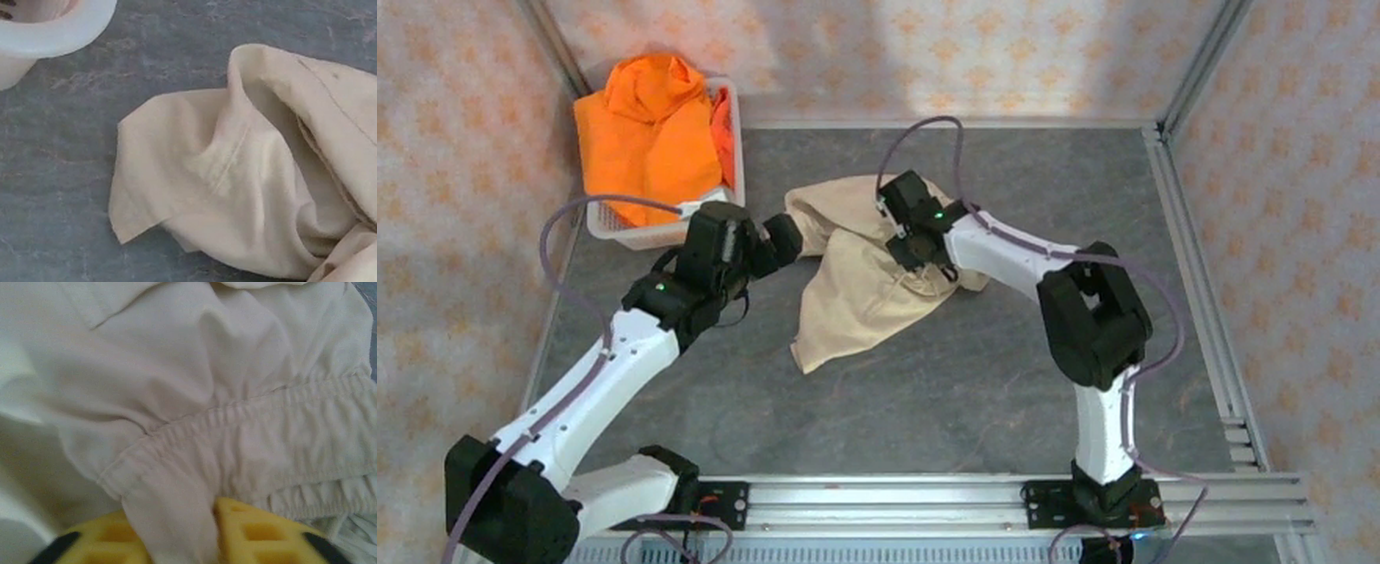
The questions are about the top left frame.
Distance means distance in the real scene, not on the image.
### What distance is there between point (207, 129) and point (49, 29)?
About 9.9 centimetres

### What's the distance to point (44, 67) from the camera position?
About 32.6 centimetres

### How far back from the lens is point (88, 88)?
About 32.9 centimetres

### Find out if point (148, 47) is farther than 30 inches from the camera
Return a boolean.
False

